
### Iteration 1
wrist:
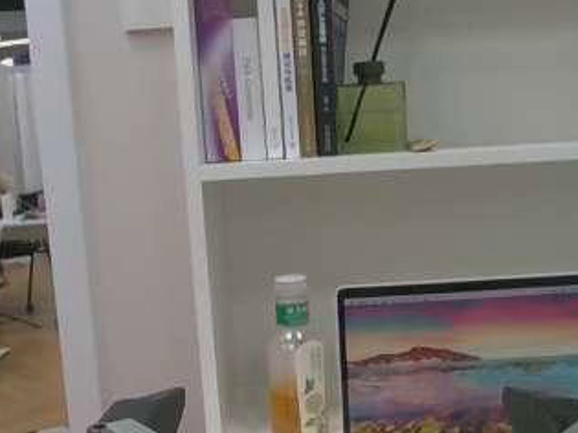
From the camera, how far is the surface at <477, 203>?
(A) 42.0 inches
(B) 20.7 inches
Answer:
A
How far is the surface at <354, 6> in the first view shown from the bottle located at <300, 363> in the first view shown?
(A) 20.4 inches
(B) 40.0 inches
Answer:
A

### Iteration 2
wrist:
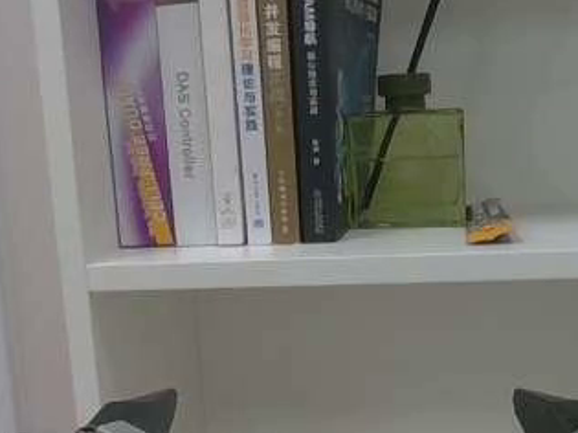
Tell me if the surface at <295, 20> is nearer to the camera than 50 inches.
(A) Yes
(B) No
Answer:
A

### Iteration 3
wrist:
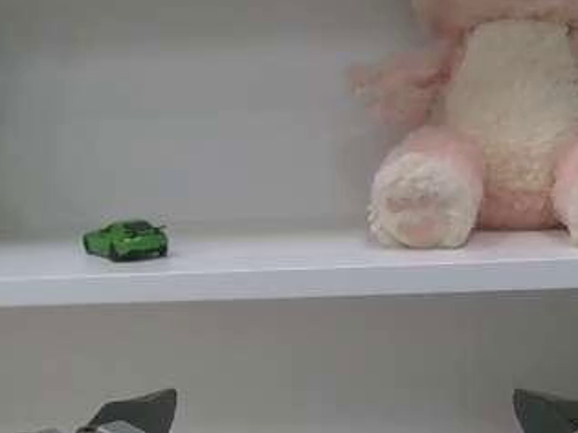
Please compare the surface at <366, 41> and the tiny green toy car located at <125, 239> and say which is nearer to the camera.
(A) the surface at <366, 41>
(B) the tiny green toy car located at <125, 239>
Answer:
B
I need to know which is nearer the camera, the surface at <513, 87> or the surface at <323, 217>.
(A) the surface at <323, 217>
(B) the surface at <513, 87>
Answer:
B
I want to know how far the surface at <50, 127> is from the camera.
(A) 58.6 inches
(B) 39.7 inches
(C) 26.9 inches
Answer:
C
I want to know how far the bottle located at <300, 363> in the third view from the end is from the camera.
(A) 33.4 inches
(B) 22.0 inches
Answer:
A
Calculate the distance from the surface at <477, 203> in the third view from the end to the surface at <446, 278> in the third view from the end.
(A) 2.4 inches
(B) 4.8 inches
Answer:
B
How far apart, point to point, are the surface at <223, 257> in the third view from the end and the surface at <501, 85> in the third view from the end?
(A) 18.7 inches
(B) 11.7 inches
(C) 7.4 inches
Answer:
A
